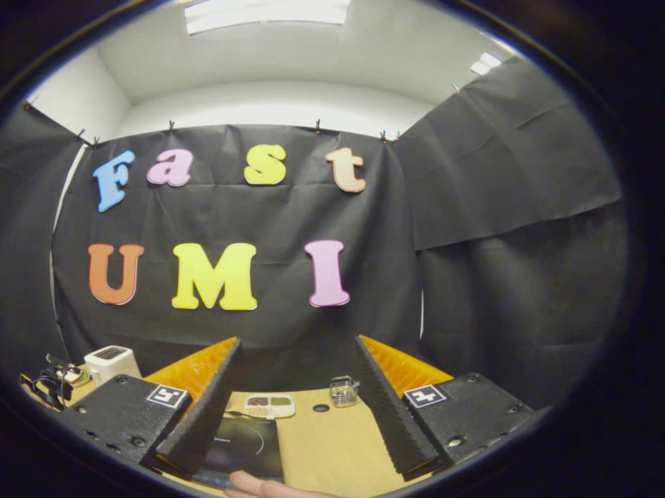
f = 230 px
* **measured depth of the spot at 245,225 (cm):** 89
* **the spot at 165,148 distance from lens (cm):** 81
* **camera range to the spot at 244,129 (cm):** 100
